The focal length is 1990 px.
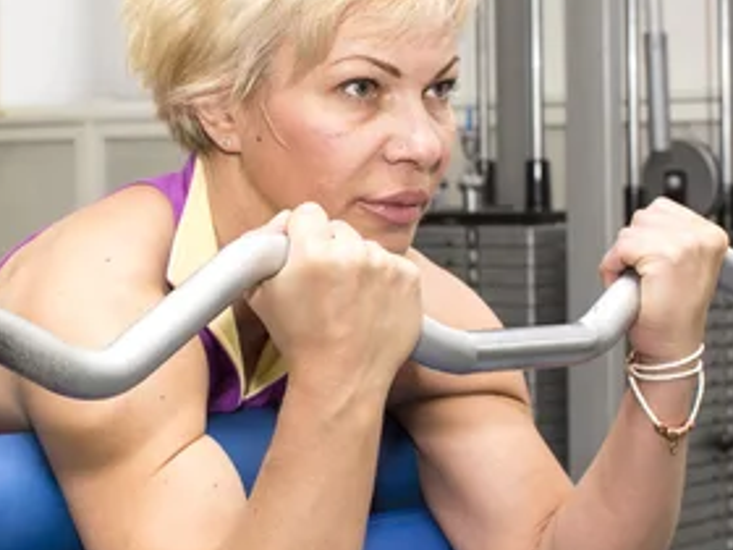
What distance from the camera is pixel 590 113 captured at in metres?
2.83

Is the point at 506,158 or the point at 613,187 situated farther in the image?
the point at 506,158

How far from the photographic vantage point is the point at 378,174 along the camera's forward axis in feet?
4.68

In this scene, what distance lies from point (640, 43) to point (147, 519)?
2.33 meters

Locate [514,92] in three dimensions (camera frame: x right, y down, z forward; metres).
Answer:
(0.25, -0.30, 3.31)

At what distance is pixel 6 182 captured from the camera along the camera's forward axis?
4.93 meters

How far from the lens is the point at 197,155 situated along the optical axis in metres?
1.53

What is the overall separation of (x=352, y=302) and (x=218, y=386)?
31 centimetres

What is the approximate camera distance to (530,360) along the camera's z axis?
4.41 ft

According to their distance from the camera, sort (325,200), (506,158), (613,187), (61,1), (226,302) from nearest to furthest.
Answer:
(226,302) < (325,200) < (613,187) < (506,158) < (61,1)

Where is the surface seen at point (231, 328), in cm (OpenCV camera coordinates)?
(-10, 4, 147)

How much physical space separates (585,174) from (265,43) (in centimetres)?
146

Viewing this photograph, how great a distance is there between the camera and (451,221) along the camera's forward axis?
3.06m

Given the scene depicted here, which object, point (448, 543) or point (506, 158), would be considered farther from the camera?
point (506, 158)

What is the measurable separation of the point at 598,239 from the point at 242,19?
1.47 m

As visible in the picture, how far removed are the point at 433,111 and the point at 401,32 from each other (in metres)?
0.07

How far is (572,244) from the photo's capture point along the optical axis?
2850mm

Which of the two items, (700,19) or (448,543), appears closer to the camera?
(448,543)

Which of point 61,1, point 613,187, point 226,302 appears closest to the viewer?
point 226,302

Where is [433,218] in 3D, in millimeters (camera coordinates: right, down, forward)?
(103, -87, 3077)

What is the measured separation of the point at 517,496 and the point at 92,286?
15.3 inches

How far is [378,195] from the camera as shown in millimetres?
1433

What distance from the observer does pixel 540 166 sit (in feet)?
10.5
